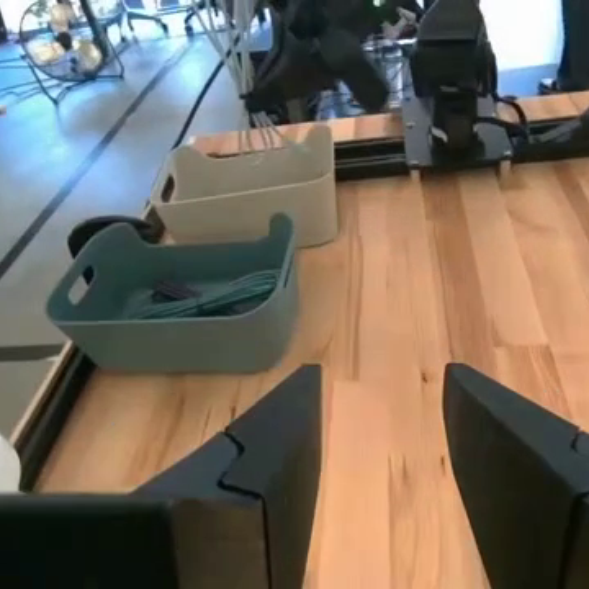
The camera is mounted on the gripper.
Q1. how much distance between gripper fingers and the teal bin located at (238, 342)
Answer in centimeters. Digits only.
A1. 33.0

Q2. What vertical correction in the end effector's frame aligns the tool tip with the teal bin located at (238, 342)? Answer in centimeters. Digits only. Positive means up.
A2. -12.3

